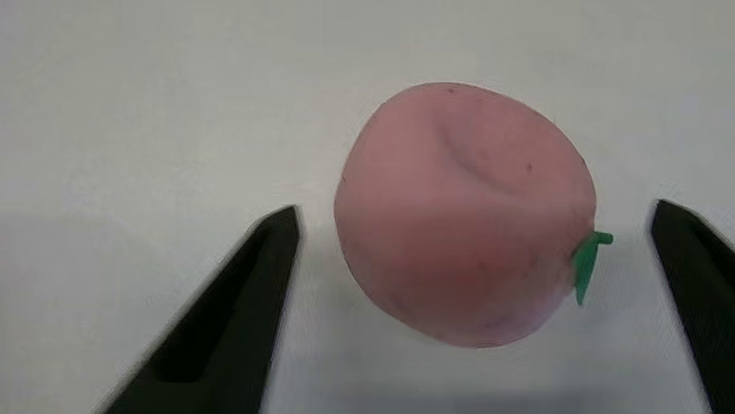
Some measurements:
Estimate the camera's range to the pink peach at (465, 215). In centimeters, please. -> approx. 9.8 cm
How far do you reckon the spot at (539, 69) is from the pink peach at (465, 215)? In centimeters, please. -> approx. 7.2 cm
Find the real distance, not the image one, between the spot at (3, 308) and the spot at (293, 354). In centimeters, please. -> approx. 7.7 cm
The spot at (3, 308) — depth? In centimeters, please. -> approx. 14.7 cm
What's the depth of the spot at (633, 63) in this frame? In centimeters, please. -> approx. 14.8 cm
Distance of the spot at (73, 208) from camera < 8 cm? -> no
